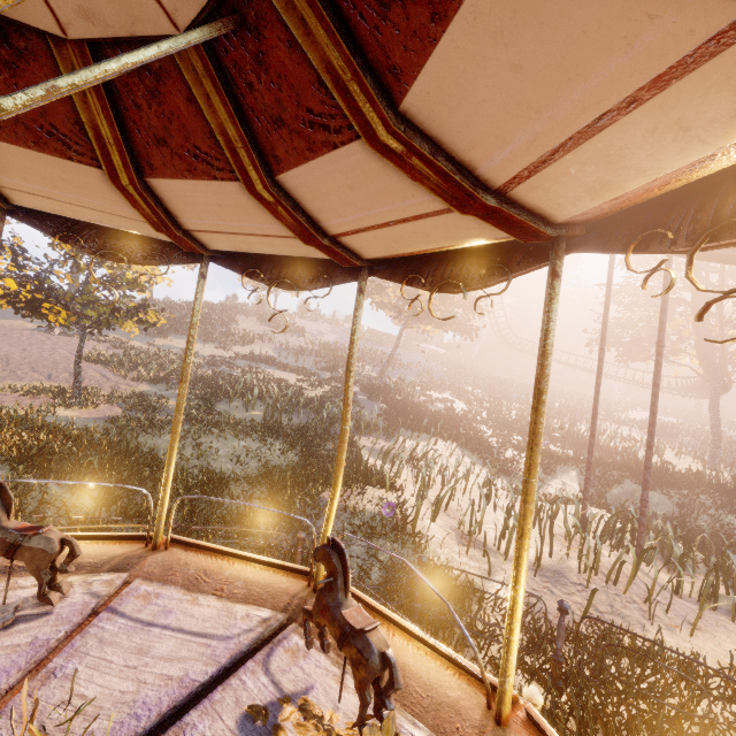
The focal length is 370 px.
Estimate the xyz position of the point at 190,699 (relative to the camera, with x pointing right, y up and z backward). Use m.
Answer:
(-1.20, -2.25, -2.49)

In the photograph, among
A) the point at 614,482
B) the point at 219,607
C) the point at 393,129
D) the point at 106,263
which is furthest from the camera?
the point at 614,482

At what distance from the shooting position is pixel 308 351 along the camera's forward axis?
40.9m

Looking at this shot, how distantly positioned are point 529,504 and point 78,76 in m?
3.19

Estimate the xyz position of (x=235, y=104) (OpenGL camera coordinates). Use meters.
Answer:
(-0.77, 1.52, -2.12)

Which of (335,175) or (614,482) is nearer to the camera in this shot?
(335,175)

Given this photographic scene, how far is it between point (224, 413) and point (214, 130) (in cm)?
1352

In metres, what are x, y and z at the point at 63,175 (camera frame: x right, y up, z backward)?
(-2.30, 1.46, -2.78)

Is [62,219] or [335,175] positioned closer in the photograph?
[335,175]

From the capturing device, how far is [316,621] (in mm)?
2740

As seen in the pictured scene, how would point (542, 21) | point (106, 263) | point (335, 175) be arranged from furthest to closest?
point (106, 263) → point (335, 175) → point (542, 21)

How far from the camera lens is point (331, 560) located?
2.75 metres

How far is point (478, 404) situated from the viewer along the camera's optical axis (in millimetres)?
32438

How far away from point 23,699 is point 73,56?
11.8 ft

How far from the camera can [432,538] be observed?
8344 mm

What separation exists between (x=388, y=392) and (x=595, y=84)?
27.8 meters

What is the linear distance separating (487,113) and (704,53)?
0.70m

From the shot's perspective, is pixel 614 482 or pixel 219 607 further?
pixel 614 482

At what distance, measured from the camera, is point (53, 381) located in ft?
52.7

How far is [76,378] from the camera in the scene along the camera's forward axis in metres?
13.4

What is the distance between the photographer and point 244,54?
74.2 inches

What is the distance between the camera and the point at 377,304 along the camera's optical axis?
3281 centimetres

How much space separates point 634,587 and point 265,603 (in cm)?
815
